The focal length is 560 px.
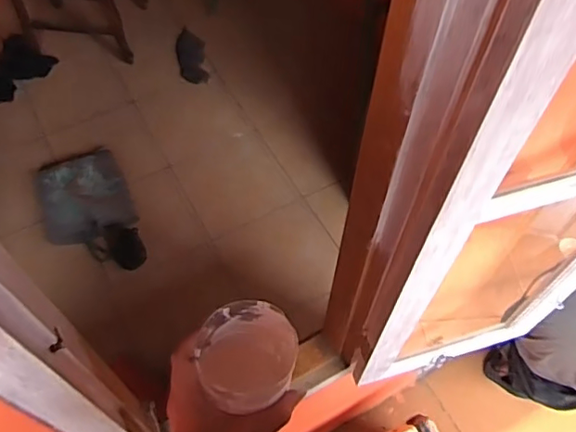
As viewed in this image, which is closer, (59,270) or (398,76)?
(398,76)

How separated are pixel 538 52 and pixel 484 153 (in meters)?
0.112

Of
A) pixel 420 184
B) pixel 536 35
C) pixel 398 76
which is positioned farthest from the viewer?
pixel 420 184

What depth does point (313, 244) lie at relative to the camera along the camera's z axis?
2134 mm

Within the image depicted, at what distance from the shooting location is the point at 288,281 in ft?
7.044

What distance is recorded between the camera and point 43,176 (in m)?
2.147

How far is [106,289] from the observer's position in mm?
2060

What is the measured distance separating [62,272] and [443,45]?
184.6 cm

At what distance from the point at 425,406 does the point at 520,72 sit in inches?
66.80

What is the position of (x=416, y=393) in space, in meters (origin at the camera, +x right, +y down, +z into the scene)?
(0.441, 0.612, 1.920)

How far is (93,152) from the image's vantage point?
86.38 inches

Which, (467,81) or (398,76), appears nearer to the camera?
(467,81)

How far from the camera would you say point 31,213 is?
89.99 inches

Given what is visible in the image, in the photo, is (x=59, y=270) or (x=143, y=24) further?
(x=143, y=24)

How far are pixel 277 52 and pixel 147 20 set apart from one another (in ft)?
2.040

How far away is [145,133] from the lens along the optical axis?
7.892 feet

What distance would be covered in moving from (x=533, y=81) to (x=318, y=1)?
6.713ft

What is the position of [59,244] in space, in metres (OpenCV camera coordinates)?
(-0.828, 0.103, 2.022)

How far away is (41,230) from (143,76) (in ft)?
2.764

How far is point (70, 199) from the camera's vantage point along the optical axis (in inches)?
82.64

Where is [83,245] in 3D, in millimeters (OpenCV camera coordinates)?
(-752, 108, 2053)

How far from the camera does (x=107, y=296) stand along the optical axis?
206.2cm

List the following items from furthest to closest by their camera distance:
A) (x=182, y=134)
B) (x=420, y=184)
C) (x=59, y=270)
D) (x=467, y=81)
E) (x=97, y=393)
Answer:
(x=182, y=134) → (x=59, y=270) → (x=97, y=393) → (x=420, y=184) → (x=467, y=81)
